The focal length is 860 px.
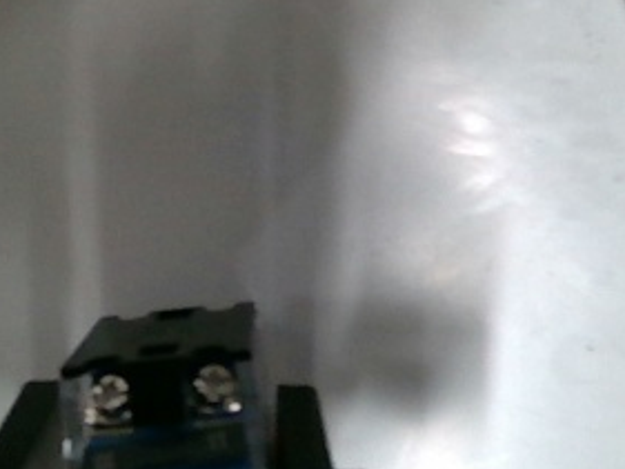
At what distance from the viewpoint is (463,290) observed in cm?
15.6

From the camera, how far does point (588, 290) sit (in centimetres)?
15.6

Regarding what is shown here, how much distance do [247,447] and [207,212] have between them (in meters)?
0.043

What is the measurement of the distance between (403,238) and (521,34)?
41 mm

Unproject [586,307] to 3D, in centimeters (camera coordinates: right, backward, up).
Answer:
(4.7, -15.7, -1.2)

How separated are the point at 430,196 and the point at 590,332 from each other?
3.6 cm

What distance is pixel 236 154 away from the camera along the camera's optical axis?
5.96 inches

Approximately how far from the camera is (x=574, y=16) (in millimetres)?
147

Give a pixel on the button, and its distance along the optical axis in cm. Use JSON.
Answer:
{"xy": [170, 467], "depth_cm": 12.8}

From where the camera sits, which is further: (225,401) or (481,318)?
(481,318)

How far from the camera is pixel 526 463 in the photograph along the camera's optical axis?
16.2 cm

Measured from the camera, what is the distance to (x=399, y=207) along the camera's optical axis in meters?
0.154

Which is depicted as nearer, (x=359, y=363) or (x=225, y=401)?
(x=225, y=401)

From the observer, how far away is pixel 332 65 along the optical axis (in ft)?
0.488

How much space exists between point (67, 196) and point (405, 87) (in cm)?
6.3

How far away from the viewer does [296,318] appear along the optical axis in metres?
0.157

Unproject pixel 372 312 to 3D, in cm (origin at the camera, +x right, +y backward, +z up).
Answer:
(1.0, -15.7, -1.3)
